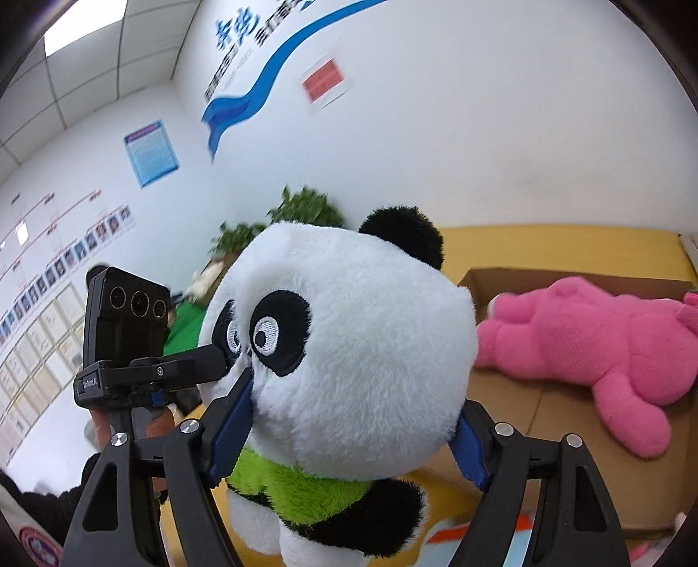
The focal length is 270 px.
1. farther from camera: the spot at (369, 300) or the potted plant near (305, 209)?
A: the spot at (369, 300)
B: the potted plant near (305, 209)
B: the potted plant near (305, 209)
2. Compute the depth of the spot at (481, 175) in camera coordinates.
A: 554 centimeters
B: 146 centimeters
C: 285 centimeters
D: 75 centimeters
D: 75 centimeters
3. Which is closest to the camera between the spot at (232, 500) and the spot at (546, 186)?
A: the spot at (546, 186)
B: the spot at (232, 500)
B: the spot at (232, 500)
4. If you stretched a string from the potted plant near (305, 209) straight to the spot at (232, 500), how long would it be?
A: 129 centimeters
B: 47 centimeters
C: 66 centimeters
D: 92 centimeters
A: 129 centimeters
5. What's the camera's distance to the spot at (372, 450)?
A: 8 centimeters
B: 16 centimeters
A: 8 centimeters
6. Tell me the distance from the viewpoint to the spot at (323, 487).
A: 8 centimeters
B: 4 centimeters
A: 8 centimeters
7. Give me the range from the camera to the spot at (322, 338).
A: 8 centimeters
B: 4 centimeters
A: 8 centimeters
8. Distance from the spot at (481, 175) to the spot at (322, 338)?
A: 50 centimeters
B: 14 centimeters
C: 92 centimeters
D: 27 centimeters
C: 92 centimeters
